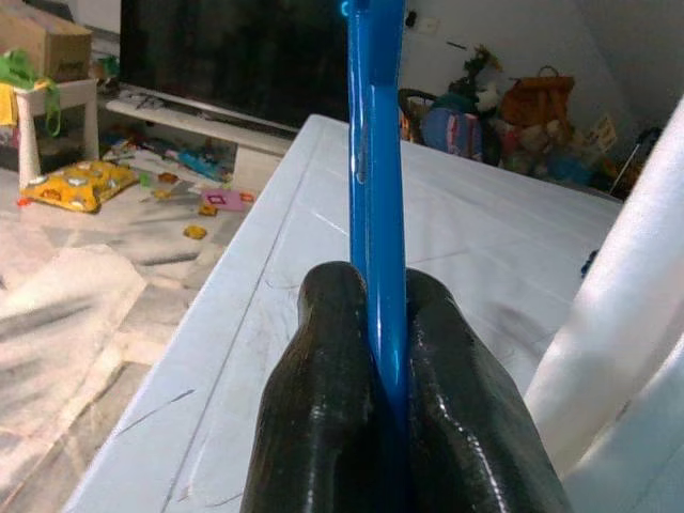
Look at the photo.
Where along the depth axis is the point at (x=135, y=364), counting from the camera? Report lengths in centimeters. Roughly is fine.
From the viewpoint of this photo, the point at (x=135, y=364) is 109 cm away.

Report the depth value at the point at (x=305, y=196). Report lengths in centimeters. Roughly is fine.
Seen from the camera, the point at (x=305, y=196) lies at a depth of 43 cm.

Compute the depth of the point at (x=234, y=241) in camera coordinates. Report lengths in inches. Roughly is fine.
In this image, the depth of the point at (x=234, y=241) is roughly 13 in.

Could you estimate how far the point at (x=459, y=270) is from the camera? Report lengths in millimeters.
The point at (x=459, y=270) is at a depth of 373 mm.

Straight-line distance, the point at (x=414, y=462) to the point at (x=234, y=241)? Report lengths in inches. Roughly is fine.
Measured point to point, the point at (x=414, y=462) and the point at (x=234, y=241) are 11 in apart.

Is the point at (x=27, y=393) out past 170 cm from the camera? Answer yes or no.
No.

